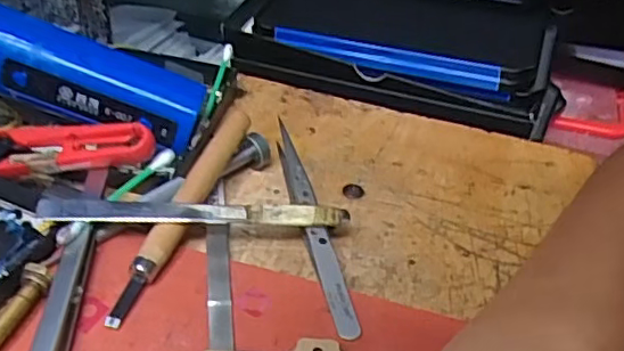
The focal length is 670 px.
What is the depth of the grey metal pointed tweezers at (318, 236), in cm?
30.0
